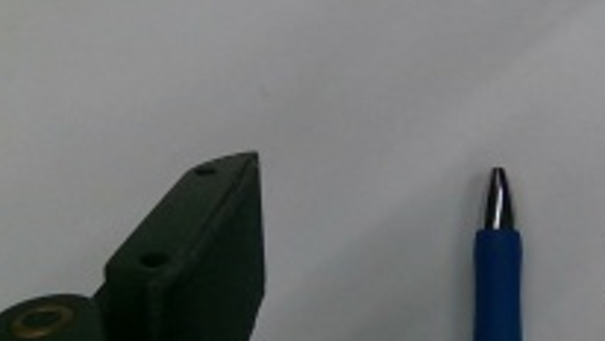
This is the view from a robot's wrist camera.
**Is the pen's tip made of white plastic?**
No, the pen's tip is shiny and silver, like metal.

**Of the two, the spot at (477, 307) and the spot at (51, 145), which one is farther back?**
spot at (51, 145)

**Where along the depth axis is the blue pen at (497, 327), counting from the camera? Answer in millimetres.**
141

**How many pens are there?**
Just one.

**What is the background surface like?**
It is a plain, pale grey surface with soft shadows.

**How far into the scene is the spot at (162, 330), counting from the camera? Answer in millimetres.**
72

